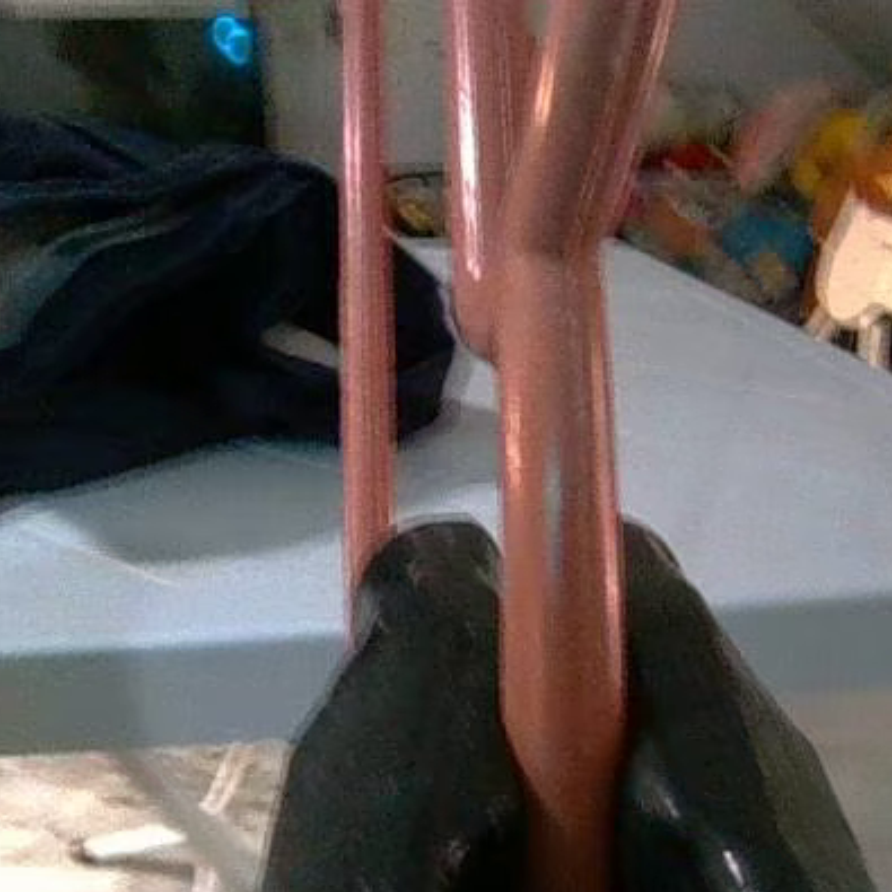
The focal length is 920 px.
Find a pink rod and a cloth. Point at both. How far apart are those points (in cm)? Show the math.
Pink rod: pixel (561, 644), depth ≈ 6.0 cm
Cloth: pixel (120, 351), depth ≈ 34.8 cm
Offset across the image ≈ 14.8 cm
Depth offset = 34.8 − 6.0 = 28.8 cm
Distance = √(offset across the image² + depth offset²) = √(14.8² + 28.8²) = 32.4 cm
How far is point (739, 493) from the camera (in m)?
0.38
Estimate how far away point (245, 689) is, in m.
0.29
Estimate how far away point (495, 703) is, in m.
0.06
